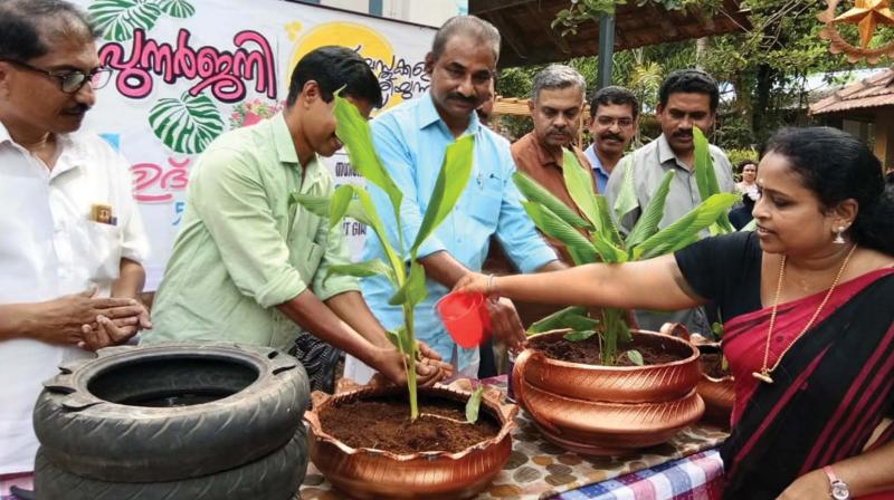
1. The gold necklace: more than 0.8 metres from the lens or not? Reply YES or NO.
YES
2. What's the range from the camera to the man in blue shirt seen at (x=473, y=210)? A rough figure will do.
2.5 metres
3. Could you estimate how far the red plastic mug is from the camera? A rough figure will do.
2.1 metres
